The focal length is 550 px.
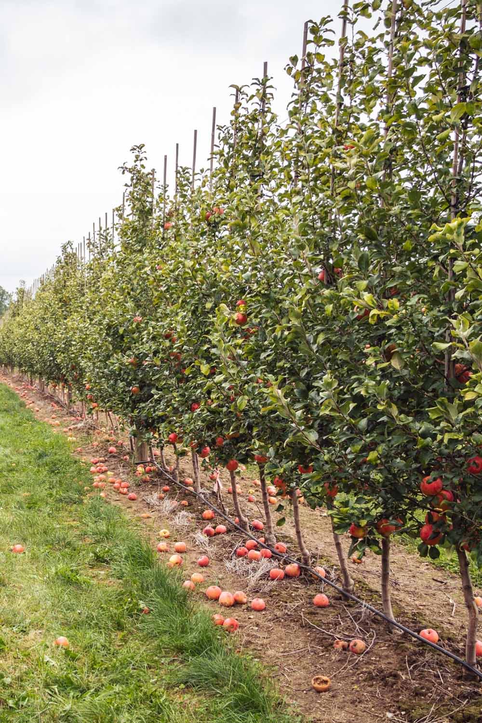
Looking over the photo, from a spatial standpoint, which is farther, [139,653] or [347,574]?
[347,574]

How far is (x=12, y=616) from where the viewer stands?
3.55 meters

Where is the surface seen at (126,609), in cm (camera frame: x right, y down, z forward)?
(-78, 168, 372)

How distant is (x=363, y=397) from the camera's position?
290 cm

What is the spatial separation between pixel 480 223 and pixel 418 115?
2.34 ft

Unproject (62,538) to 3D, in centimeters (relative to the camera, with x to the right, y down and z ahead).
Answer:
(-164, 162, 504)

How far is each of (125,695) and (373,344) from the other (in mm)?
2206

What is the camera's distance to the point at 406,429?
246 centimetres

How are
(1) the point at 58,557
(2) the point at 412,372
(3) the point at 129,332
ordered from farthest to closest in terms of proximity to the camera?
(3) the point at 129,332 > (1) the point at 58,557 > (2) the point at 412,372

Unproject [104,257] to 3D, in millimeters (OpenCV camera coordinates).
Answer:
(-3046, -2324, 12250)

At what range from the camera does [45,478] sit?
23.7ft

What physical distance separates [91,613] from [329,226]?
2897 millimetres

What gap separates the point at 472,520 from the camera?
2.31 metres

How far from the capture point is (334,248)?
2996 millimetres

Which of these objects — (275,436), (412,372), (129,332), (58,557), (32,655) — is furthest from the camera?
(129,332)

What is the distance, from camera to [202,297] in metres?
4.83

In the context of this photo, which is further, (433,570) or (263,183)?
(433,570)

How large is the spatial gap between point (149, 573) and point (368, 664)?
169 centimetres

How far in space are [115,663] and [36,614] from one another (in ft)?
2.70

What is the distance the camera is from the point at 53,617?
11.8 feet

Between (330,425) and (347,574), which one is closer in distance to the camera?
(330,425)

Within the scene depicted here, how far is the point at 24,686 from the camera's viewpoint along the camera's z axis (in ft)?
9.39

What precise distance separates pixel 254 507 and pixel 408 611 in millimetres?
3064
